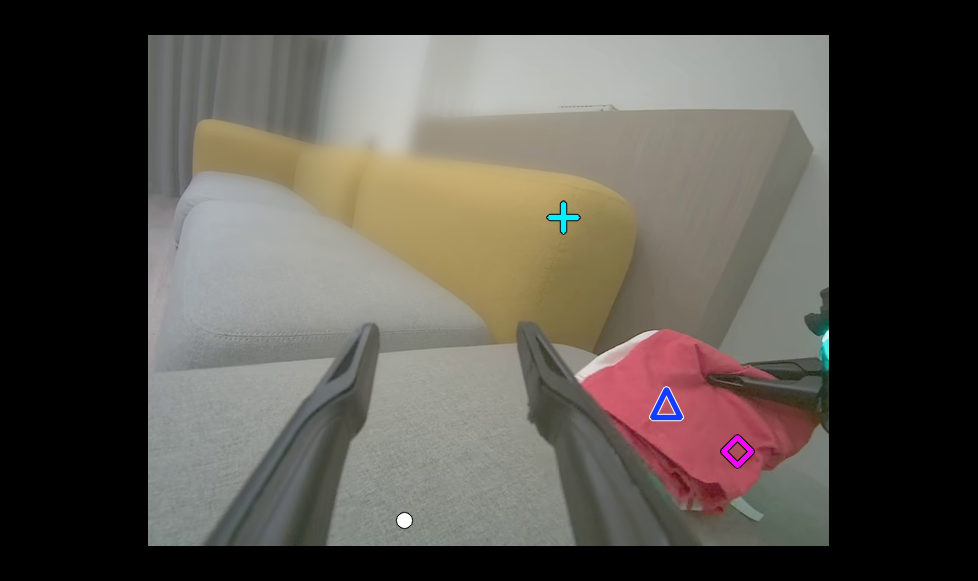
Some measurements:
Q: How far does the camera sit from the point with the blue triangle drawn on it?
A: About 1.0 ft.
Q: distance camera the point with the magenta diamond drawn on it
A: About 1.0 ft.
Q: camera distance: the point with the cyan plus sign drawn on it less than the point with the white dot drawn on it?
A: No.
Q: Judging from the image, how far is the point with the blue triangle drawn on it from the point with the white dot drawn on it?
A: About 0.8 ft.
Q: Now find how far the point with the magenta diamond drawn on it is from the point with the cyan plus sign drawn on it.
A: About 1.7 ft.
